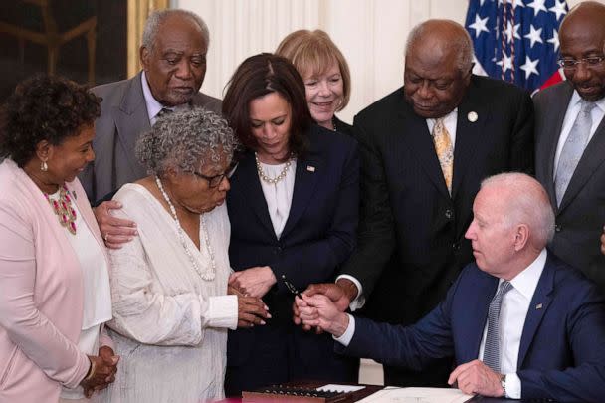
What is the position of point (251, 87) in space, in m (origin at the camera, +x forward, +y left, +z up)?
(4.12, 0.20, 0.44)

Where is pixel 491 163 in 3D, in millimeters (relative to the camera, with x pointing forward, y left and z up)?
(4578, -798, 160)

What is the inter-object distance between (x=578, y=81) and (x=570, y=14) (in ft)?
1.13

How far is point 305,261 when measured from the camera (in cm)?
421

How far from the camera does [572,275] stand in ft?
12.7

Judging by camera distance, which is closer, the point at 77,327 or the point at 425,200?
the point at 77,327

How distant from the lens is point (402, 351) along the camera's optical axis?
417cm

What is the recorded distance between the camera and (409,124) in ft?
15.3

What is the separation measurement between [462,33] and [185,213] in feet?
4.70

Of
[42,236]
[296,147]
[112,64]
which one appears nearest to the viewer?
[42,236]

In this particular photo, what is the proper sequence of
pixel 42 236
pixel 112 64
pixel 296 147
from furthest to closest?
pixel 112 64 > pixel 296 147 > pixel 42 236

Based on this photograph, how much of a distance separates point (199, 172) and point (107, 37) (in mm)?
2615

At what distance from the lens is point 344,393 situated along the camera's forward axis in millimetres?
3584

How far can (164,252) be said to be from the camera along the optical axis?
3.97 meters

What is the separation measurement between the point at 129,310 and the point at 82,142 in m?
0.64

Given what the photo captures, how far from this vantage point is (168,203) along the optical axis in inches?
160

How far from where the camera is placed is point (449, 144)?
4652mm

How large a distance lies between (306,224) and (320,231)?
8cm

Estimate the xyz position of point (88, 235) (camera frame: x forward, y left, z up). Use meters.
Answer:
(3.80, 0.75, -0.12)

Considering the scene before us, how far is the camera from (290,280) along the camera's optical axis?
419 centimetres

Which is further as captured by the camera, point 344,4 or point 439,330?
point 344,4

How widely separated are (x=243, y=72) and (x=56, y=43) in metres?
2.18

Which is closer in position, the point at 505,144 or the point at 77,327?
the point at 77,327
